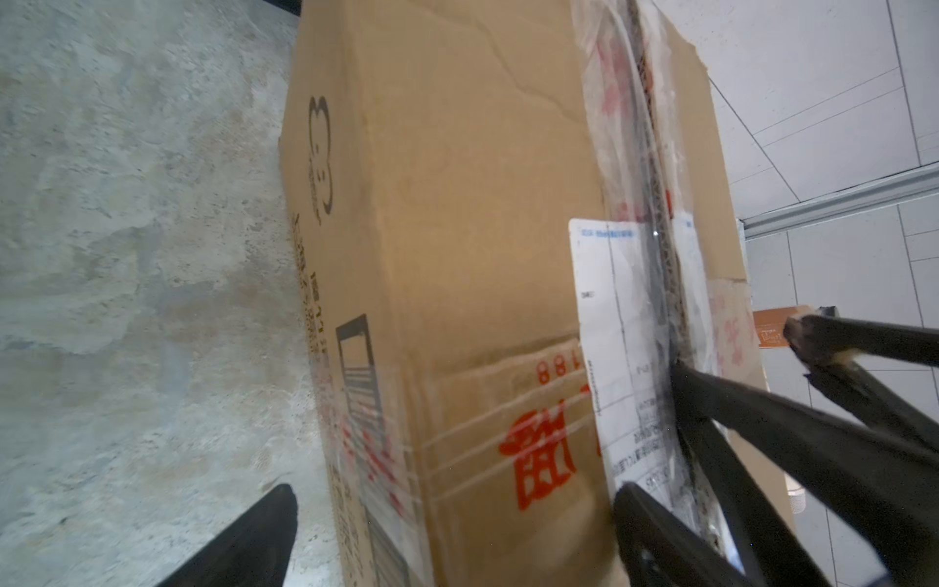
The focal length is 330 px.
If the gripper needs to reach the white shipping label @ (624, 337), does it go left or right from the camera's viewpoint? right
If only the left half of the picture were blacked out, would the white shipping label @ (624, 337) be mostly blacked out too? no
